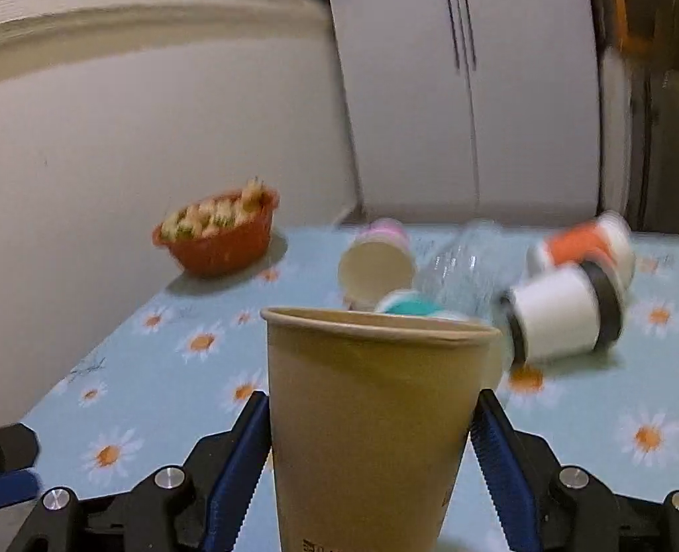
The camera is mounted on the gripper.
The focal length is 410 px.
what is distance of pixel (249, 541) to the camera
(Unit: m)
About 0.20m
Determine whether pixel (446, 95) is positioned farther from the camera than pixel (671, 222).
Yes
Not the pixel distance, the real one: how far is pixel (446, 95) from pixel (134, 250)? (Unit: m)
About 1.24m
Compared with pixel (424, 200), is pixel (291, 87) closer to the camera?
Yes
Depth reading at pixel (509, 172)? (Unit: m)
About 1.48m
